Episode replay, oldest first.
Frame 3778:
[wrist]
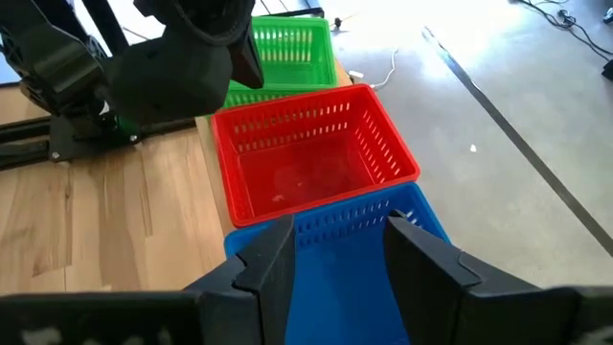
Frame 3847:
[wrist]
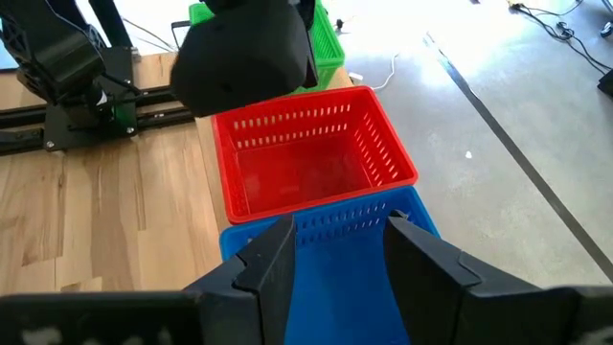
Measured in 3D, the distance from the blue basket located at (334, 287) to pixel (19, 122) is 21.7 inches.
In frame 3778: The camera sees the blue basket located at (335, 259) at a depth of 10.8 inches.
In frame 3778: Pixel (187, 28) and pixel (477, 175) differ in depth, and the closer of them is pixel (187, 28).
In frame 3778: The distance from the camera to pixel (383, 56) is 82.2 inches.
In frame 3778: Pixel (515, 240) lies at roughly 56.1 inches from the camera.
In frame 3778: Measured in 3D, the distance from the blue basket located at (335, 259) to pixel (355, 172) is 3.9 inches.
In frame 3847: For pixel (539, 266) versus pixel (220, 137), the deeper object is pixel (539, 266).
